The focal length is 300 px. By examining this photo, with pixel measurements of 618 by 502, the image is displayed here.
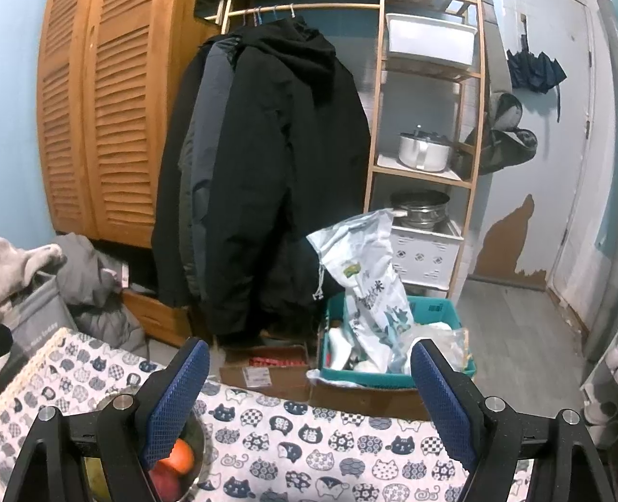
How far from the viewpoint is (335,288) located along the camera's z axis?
0.753 metres

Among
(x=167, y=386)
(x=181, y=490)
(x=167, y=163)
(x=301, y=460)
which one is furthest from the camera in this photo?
(x=167, y=163)

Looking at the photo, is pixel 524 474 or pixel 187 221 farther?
pixel 187 221

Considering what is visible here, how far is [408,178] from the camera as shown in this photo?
0.972 meters

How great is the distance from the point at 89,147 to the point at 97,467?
89.4 centimetres

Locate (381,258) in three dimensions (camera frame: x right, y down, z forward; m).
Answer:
(0.169, 0.018, 0.686)

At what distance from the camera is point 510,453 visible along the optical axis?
4.7 centimetres

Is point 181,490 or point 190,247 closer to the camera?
point 181,490

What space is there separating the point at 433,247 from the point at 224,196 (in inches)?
21.44

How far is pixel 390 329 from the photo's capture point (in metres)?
0.624

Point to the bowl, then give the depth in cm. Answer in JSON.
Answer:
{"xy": [201, 454], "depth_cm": 33.6}

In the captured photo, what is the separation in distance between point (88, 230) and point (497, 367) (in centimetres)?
169.5

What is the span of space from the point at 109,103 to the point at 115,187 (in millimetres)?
266

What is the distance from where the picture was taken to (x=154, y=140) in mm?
666

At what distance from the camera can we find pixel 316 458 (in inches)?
14.71

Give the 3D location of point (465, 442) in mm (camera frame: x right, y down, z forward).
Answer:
(42, 51, 59)

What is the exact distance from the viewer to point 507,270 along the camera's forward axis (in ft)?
5.000

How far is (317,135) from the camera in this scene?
2.086 ft
